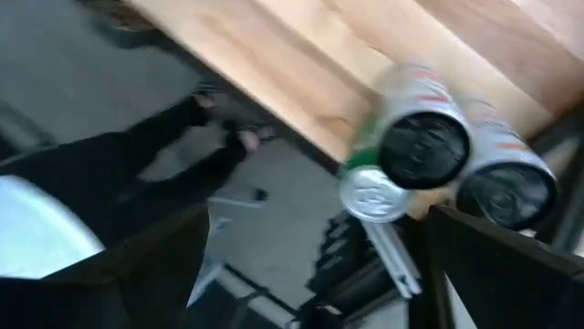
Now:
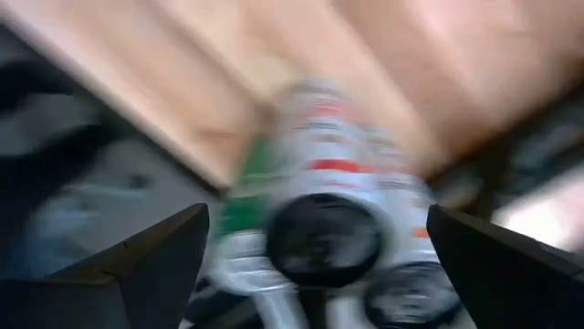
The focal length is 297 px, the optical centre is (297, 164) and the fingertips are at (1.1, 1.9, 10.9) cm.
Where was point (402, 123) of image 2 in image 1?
[492, 87]
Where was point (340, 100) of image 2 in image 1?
[430, 72]
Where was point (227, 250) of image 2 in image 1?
[350, 186]
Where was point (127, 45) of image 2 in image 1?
[268, 62]
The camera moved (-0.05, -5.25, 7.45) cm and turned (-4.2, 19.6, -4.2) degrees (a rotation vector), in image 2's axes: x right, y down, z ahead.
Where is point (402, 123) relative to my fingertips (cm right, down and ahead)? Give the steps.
In image 1: (492, 87)
Lens distortion: small
Corrected for the turn = (492, 87) rotated by (4.2, -19.6, 4.2) degrees = (376, 85)
Parallax in y = 85 - 123 = -38 px
Pixels from centre = 85 - 164 = -79 px
Depth = (focal length × move down - pixels from centre × move ahead) / parallax = (297 × (-5.25) - (-79) × 7.45) / (-38) = (-1559.25 - (-588.55)) / (-38) = -970.7 / (-38) = 25.5 cm
Right of the camera = (x - centre x) × depth / focal length = (402 - 297) × 25.5 / 297 = 9.0 cm
Down from the camera = (y - centre y) × depth / focal length = (123 - 164) × 25.5 / 297 = -3.5 cm
From the fingertips = (right, down, depth) - fingertips = (9.0, -3.5, 25.5) - (1.1, 1.9, 10.9) = (7.9, -5.4, 14.6) cm
Between the fingers? no
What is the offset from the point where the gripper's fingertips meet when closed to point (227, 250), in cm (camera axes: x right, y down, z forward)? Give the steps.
In image 1: (350, 186)
Lens distortion: small
Corrected for the turn = (350, 186) rotated by (4.2, -19.6, 4.2) degrees = (246, 164)
Parallax in y = 164 - 250 = -86 px
Pixels from centre = 164 - 164 = 0 px
Depth = (focal length × move down - pixels from centre × move ahead) / parallax = (297 × (-5.25) - 0 × 7.45) / (-86) = (-1559.25 - 0) / (-86) = -1559.25 / (-86) = 18.1 cm
Right of the camera = (x - centre x) × depth / focal length = (227 - 297) × 18.1 / 297 = -4.3 cm
Down from the camera = (y - centre y) × depth / focal length = (250 - 164) × 18.1 / 297 = 5.2 cm
From the fingertips = (right, down, depth) - fingertips = (-4.3, 5.2, 18.1) - (1.1, 1.9, 10.9) = (-5.4, 3.3, 7.2) cm
Between the fingers? no
